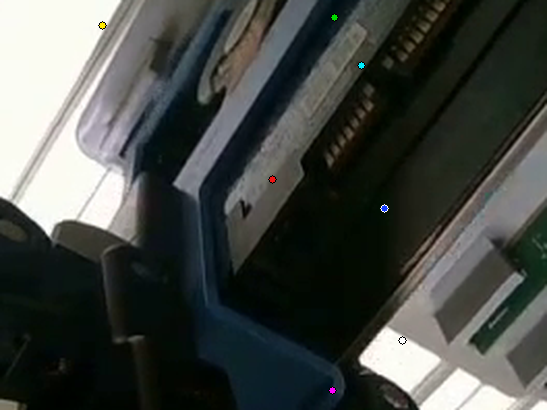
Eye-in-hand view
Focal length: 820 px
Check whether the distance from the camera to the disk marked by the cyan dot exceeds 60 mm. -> Yes.
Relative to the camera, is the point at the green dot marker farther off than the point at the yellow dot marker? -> No.
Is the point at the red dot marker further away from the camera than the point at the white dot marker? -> No.
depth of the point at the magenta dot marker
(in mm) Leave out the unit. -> 123
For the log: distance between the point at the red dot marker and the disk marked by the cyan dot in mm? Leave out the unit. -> 23
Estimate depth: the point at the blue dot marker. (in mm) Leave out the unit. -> 126
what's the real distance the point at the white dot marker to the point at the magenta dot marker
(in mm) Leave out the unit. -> 208
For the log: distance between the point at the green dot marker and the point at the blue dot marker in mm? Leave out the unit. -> 37
